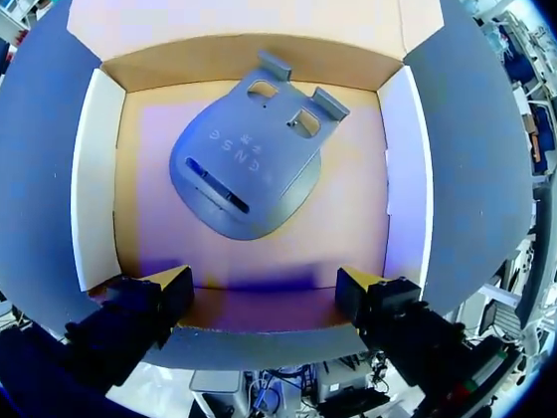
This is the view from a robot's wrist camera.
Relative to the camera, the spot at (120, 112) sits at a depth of 10.6 cm.
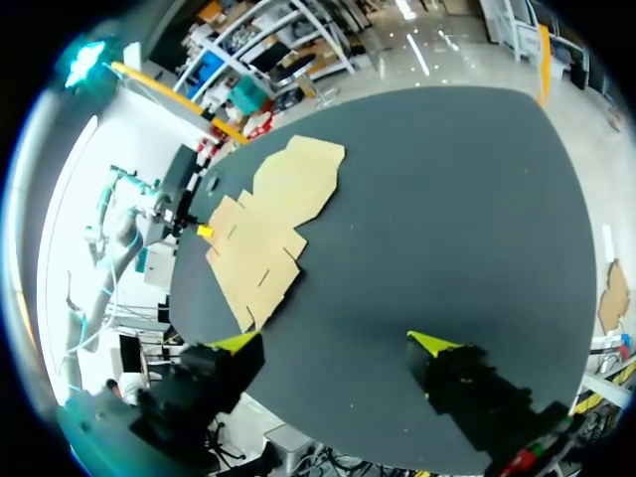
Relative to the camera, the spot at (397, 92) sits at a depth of 33.9 cm.
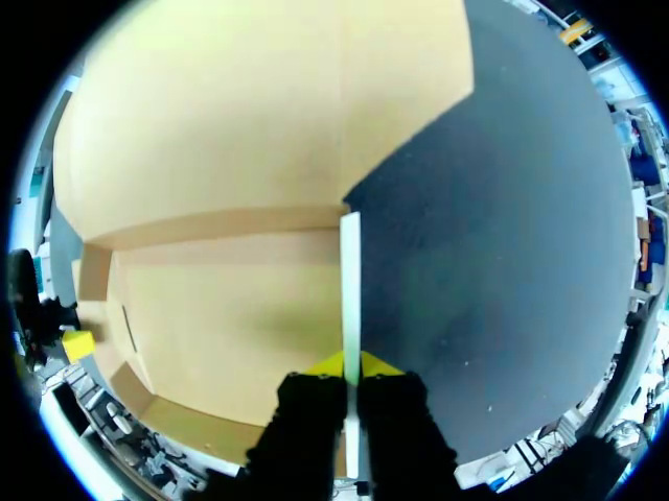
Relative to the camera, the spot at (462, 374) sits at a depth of 11.5 cm.
